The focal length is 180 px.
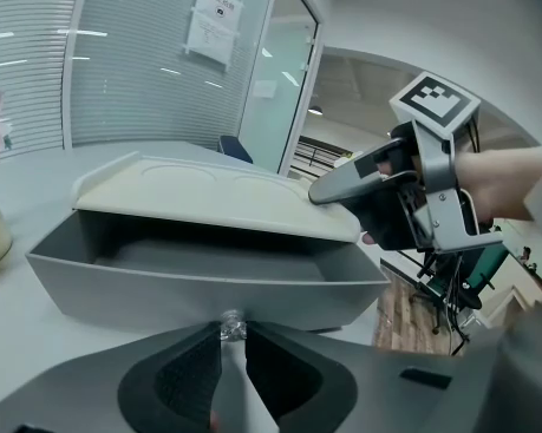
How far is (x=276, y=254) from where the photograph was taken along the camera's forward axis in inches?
8.18

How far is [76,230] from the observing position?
81 millimetres

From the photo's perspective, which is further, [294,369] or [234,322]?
[234,322]

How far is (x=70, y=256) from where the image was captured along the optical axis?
7.9 cm

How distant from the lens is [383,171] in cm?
15.2

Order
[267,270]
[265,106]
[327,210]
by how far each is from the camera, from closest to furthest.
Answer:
[267,270]
[327,210]
[265,106]

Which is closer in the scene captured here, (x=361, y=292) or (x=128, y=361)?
(x=128, y=361)

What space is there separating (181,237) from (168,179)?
2.59 inches

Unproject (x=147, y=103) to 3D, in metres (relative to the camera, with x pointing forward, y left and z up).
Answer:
(0.659, 0.555, 0.571)

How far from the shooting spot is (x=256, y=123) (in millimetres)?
1567

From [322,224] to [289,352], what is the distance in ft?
0.39

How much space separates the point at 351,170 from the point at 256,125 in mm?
1627

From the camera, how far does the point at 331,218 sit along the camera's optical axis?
183mm

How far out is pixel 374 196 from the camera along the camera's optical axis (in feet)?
0.63

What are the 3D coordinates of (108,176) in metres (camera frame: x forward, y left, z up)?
(0.118, 0.142, 0.042)

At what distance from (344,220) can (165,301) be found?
0.564ft

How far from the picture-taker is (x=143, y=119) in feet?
2.23

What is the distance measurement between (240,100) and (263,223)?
1.38 meters

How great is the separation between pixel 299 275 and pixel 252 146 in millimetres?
1639

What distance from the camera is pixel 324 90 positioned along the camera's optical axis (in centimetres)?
362.4

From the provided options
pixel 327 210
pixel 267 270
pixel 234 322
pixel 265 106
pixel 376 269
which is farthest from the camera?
pixel 265 106

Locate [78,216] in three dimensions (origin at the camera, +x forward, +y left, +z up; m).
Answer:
(0.084, 0.138, 0.005)

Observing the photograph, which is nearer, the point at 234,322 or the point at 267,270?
the point at 234,322
